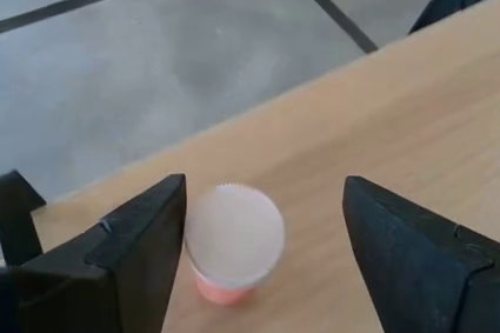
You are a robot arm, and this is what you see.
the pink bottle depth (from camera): 9.7 cm
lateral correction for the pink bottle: left
